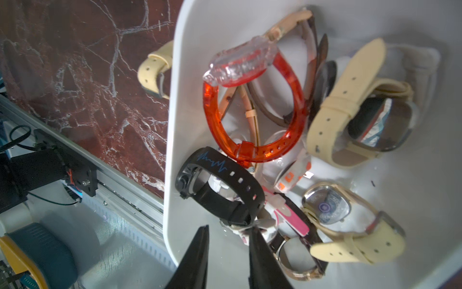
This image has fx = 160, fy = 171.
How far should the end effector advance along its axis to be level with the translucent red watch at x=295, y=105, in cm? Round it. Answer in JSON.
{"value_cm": 4}
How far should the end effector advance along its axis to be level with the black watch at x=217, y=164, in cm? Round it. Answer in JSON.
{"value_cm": 4}
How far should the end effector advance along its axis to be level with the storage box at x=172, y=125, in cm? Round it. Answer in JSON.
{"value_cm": 4}
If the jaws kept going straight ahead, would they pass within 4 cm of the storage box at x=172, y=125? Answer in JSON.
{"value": false}
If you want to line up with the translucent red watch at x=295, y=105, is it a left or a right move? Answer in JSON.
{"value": "right"}
